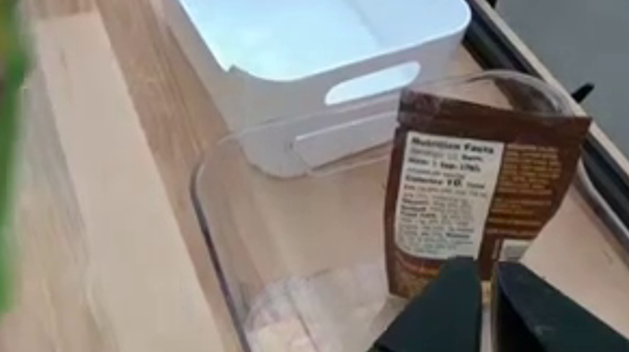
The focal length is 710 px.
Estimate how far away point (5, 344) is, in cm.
31.8
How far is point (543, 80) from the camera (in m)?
0.472
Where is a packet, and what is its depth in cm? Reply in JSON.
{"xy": [487, 158], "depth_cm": 29.4}
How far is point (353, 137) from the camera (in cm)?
40.5
